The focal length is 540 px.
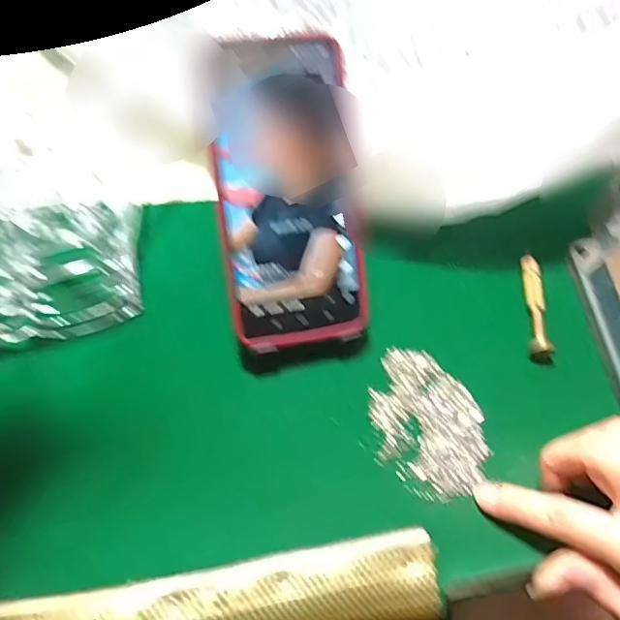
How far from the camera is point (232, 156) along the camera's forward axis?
0.981ft

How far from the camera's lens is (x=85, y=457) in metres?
0.30

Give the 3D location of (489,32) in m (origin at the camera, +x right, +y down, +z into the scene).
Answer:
(0.163, -0.252, 0.490)

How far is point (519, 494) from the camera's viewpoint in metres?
0.28

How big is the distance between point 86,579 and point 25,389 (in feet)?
0.37

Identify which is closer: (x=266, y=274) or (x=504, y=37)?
(x=266, y=274)

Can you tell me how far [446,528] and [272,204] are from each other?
0.20 m

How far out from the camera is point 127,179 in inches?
15.60

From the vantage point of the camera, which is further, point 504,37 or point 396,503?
point 504,37

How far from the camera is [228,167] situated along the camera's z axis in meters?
0.30

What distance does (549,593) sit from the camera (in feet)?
0.84

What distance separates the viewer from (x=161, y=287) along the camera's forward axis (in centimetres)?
35.6

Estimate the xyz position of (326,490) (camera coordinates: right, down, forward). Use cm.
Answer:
(0.9, 10.0, 29.9)

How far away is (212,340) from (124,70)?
24.1 centimetres

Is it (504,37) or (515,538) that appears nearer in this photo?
(515,538)

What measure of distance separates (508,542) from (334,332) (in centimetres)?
14.6

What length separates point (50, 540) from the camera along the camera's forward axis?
280 millimetres

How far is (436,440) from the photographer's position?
12.30 inches

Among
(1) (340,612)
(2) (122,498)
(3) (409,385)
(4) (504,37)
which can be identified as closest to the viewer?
(1) (340,612)

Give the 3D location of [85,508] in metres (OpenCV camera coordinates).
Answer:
(-0.121, 0.106, 0.291)

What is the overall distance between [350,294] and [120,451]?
160mm

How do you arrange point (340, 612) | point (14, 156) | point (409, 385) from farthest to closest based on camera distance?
1. point (14, 156)
2. point (409, 385)
3. point (340, 612)

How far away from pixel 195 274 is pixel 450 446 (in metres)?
0.19
